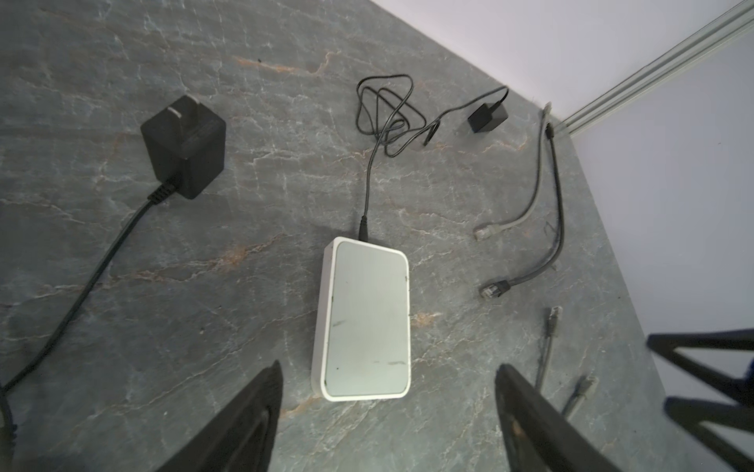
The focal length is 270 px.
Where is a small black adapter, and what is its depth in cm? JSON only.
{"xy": [184, 133], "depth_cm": 14.6}
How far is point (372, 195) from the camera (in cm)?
26.4
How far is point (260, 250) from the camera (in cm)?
19.4
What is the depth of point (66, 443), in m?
0.123
